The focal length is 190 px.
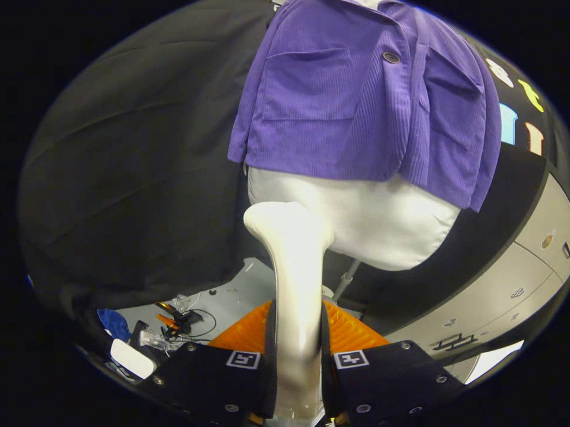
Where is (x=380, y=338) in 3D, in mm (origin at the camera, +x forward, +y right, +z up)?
(73, 49, -76)

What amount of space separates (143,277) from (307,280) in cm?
100.2

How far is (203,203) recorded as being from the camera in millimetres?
823

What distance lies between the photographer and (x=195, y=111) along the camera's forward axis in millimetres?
581

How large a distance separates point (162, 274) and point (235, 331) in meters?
0.990

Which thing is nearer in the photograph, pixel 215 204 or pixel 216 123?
pixel 216 123

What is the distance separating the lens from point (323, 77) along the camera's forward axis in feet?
0.597

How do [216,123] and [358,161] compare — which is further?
[216,123]

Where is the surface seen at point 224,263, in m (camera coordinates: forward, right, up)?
(1.100, -0.367, -0.342)

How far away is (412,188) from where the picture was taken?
0.608 feet

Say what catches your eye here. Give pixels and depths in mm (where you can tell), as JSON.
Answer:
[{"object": "steamer", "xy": [295, 278], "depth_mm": 124}, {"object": "grey floor", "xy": [233, 296], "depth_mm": 1032}, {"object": "white dummy", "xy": [382, 219], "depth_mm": 215}, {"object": "purple jacket", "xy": [351, 101], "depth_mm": 177}, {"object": "blue rag", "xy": [114, 323]}, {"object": "pale grey cabinet", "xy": [512, 284]}]

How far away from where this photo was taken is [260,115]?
244mm

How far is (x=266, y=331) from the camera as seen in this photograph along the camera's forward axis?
8.9cm

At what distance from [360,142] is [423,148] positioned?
2.70 inches

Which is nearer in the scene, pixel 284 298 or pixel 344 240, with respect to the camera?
pixel 284 298

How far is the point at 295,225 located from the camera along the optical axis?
0.157 metres

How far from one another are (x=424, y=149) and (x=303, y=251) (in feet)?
0.517

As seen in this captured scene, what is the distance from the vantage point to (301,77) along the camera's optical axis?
0.194 m
